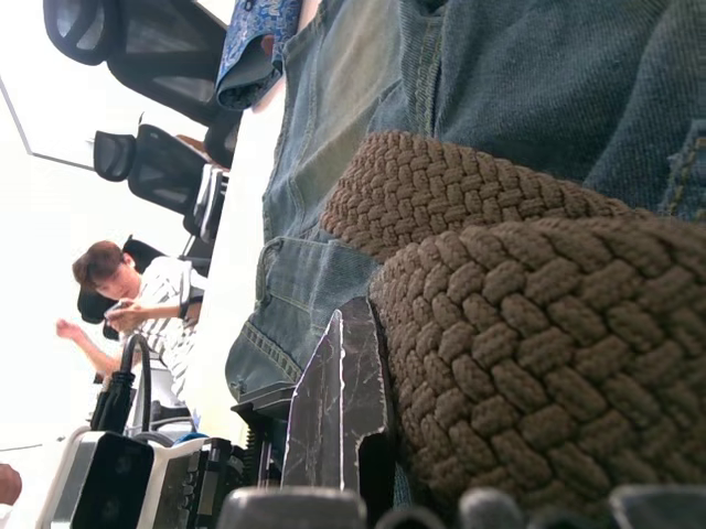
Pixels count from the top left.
What's the range from the camera to the spot at pixel (462, 84)? Answer in centimeters. Answer in JSON. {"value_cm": 18}
how far the spot at pixel (280, 148) from the spot at pixel (408, 71)
Answer in centimeters. Answer in JSON. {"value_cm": 28}
From the camera, how far is the spot at pixel (398, 438)? Answer in centimeters. Answer in JSON. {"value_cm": 6}
depth of the spot at pixel (280, 148)
Answer in centimeters. Answer in JSON. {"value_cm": 46}
How much farther from the camera is the spot at pixel (282, 28) than the spot at pixel (194, 473)? Answer in centimeters. Answer in JSON. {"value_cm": 31}
How far from the spot at pixel (398, 438) is the spot at pixel (344, 229)? Answer in centimeters. Answer in JSON. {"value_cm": 7}
The spot at pixel (344, 229) — depth? Answer in centimeters. Answer in JSON. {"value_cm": 12}
How far away from the viewer does the spot at pixel (408, 71) sit? Answer in centimeters. Answer in JSON. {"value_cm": 21}
